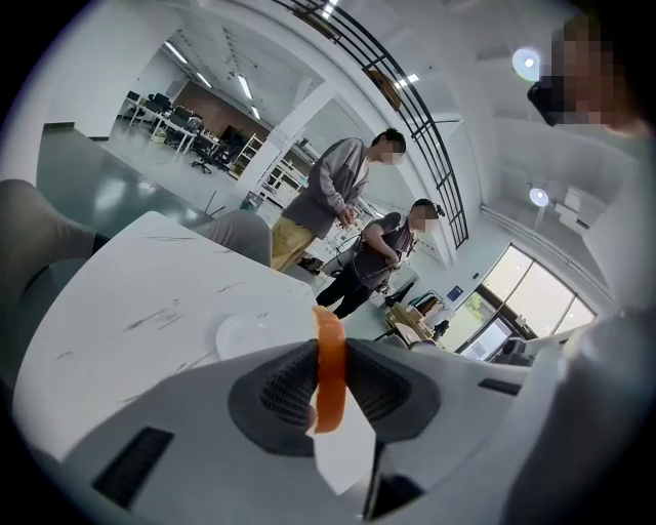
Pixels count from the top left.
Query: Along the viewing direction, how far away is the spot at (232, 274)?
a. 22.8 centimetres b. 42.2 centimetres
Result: b
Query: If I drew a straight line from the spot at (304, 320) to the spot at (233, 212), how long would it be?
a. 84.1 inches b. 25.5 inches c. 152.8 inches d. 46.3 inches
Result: b
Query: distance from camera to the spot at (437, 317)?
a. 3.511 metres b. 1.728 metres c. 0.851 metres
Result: a
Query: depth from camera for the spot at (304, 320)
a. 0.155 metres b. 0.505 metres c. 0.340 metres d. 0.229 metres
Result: b
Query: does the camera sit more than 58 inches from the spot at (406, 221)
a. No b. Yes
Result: a
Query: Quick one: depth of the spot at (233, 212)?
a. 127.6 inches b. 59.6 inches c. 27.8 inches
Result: c
